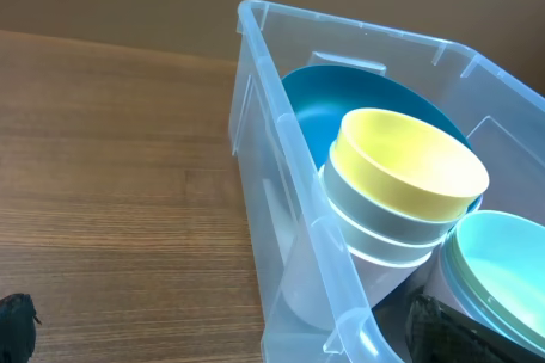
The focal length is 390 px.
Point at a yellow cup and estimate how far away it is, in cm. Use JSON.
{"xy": [404, 162], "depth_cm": 21.9}
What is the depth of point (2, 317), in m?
0.082
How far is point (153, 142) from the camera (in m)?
0.403
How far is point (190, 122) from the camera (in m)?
0.446
